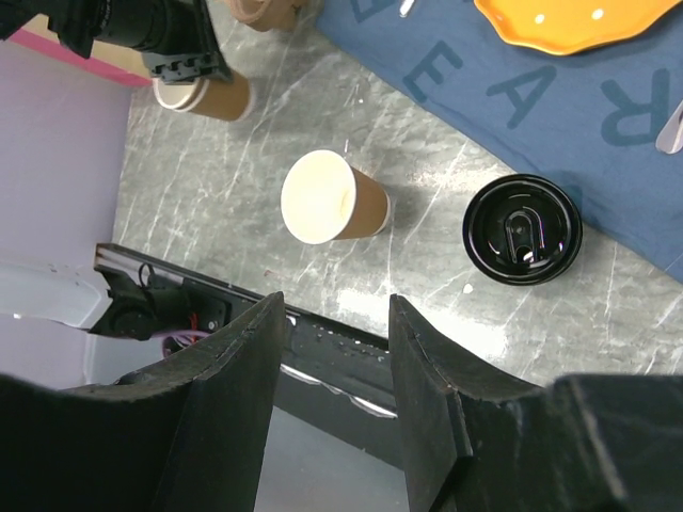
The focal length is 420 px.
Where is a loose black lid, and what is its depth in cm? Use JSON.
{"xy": [522, 228], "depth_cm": 34.9}
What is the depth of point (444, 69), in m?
0.422
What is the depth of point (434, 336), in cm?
10.3
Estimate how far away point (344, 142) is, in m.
0.493
